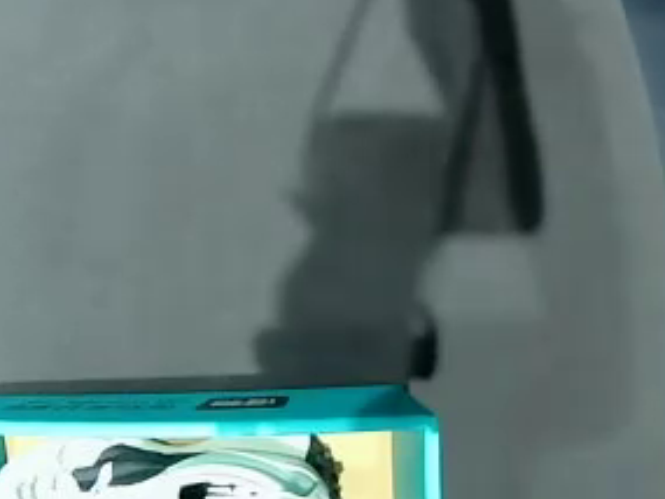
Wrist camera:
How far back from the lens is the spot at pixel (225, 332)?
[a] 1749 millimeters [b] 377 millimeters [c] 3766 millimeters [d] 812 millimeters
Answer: b
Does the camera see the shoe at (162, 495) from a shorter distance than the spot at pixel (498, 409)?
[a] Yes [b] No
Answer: a
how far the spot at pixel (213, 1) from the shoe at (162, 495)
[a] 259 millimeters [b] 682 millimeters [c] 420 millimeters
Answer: c
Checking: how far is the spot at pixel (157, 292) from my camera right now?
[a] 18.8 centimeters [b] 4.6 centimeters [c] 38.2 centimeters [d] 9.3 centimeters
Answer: c
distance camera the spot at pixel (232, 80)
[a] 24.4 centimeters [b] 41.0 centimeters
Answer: b
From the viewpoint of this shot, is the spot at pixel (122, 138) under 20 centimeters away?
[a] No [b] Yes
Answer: a
